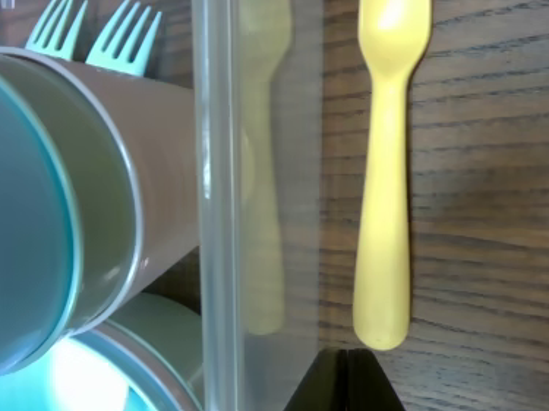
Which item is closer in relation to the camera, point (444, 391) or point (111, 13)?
point (444, 391)

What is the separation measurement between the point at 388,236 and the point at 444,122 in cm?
4.7

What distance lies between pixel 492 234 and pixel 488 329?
0.04m

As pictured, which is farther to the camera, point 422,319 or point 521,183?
point 422,319

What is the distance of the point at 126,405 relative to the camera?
7.76 inches

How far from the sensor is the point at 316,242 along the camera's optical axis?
193 millimetres

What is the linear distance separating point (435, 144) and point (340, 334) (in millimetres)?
87

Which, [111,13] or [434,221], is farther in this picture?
[111,13]

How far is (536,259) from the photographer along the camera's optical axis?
0.526ft

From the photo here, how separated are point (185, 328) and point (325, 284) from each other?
0.192ft

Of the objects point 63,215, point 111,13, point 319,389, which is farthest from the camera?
point 111,13

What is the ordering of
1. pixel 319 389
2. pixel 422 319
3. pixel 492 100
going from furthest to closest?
pixel 422 319 > pixel 492 100 > pixel 319 389

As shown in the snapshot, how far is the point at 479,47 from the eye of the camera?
0.16 metres

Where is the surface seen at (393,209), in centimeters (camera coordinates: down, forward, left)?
(0.2, 17.6, -4.5)

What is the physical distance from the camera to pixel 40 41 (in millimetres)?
217

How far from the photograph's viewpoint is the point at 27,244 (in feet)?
0.30

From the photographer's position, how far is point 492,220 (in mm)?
164

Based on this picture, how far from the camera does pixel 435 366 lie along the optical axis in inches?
7.18

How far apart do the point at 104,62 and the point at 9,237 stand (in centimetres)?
13.8

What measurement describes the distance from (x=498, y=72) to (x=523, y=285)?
0.255ft

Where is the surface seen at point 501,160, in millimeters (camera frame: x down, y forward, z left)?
(-16, 160, -81)

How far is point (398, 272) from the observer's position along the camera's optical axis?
0.591ft

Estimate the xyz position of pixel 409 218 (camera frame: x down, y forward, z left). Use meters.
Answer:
(0.005, 0.177, -0.052)
